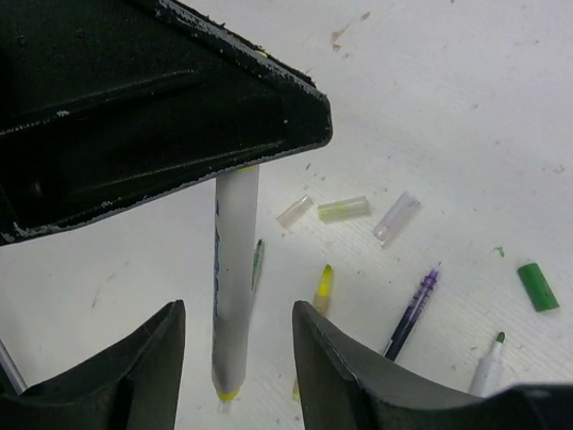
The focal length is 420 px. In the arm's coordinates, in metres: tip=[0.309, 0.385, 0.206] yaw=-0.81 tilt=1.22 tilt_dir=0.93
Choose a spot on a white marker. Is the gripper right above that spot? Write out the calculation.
White marker: at (489, 371)
Going straight down, the gripper lands at: (237, 293)
Error right in the image ≈ 0.091 m
Error up in the image ≈ -0.027 m
Image right, in the arm's axes = (cos(yaw), sin(yaw)) = (cos(-0.81), sin(-0.81)) = (0.689, -0.724)
Image up, in the arm's axes = (-sin(yaw), cos(yaw)) = (0.724, 0.689)
Move = error right × image right + error up × image up = 0.091 × (0.689, -0.724) + (-0.027) × (0.724, 0.689) = (0.043, -0.084) m
Goal = tip + move = (0.309, 0.385) + (0.043, -0.084) = (0.352, 0.301) m
Length of the move = √(0.043² + (-0.084)²) = 0.094 m
Lined up (within 0.02 m)? 0.094 ≥ 0.02, so no
